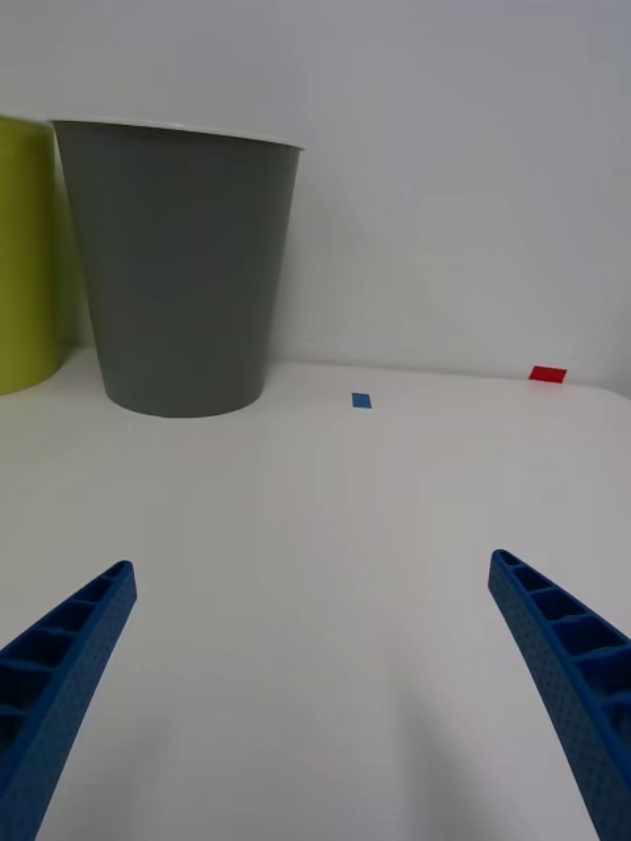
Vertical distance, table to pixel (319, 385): 0 millimetres
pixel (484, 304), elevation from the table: 90 millimetres
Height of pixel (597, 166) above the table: 246 millimetres
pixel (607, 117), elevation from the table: 290 millimetres
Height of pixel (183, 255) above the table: 143 millimetres
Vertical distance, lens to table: 202 millimetres
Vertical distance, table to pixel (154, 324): 86 millimetres
